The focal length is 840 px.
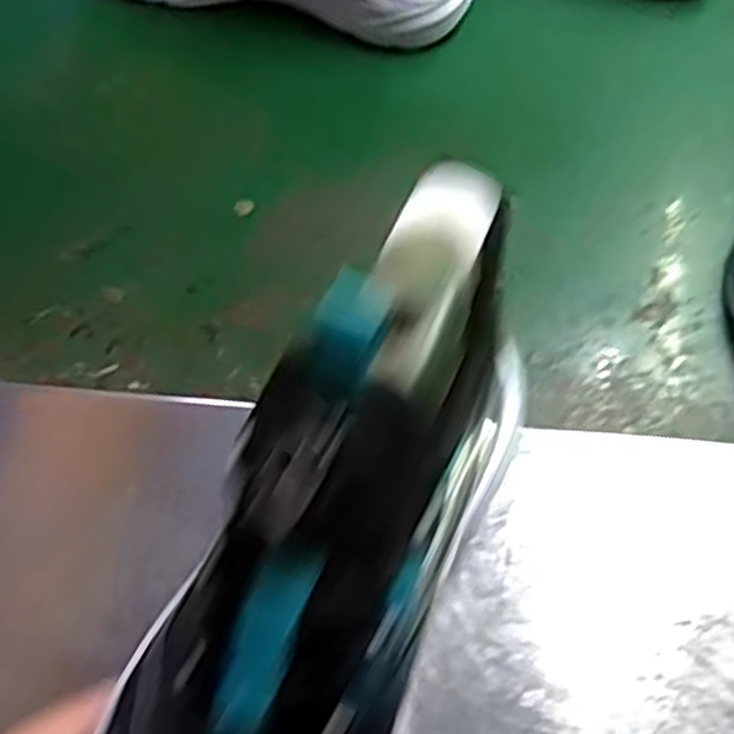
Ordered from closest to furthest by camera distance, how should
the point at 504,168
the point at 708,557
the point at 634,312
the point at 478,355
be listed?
the point at 478,355 < the point at 708,557 < the point at 634,312 < the point at 504,168

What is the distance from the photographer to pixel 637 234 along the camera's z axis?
1.545 ft

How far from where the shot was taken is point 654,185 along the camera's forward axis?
0.490m

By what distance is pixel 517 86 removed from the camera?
53.5cm

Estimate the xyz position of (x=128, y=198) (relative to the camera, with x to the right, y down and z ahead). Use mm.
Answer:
(-126, -87, 494)

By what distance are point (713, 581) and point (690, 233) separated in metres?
0.209

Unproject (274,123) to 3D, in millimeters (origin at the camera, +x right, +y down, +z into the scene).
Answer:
(-50, -136, 517)

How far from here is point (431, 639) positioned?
0.341m

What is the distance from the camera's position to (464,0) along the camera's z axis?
52.6 cm

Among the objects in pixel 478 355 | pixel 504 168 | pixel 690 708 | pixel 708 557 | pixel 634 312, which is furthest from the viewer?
pixel 504 168

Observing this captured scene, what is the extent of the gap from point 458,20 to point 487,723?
406 millimetres

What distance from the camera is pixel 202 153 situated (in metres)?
0.507

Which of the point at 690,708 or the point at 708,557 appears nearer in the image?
the point at 690,708

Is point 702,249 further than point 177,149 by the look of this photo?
No

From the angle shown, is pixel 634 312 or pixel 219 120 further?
pixel 219 120

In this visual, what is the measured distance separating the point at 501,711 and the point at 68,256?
327 millimetres

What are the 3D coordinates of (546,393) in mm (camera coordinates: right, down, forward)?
(93, 15, 424)

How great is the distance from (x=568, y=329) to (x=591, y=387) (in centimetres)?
3.6

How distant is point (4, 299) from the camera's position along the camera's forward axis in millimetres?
468

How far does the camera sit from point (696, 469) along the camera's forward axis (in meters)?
0.375

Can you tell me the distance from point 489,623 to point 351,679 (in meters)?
0.138

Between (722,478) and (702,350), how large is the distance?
0.084m

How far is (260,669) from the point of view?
218 mm
